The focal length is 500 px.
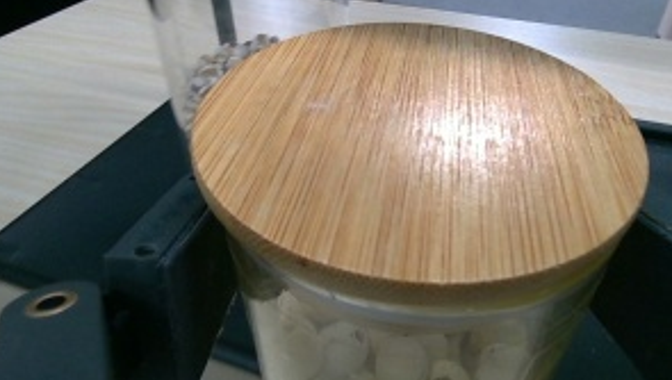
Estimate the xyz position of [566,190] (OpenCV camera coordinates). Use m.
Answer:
(0.032, 0.000, 0.068)

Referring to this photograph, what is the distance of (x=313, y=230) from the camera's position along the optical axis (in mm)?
63

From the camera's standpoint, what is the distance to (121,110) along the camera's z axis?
37.0cm

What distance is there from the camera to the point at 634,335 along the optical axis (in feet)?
0.260

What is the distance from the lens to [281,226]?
2.49 inches

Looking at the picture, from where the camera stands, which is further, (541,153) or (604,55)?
(604,55)

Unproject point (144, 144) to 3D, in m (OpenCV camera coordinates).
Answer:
(-0.122, -0.030, 0.322)

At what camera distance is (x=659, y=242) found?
71 millimetres

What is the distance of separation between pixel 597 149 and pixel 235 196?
5.5cm

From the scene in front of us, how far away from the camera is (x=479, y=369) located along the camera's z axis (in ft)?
0.229

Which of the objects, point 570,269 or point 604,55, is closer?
point 570,269

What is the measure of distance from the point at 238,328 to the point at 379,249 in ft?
0.525

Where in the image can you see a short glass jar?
[415, 228]

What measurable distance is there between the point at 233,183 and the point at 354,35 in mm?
55

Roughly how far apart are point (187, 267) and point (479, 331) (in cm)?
4.1

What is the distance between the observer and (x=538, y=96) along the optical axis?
8.5 cm

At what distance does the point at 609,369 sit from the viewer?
0.188 m
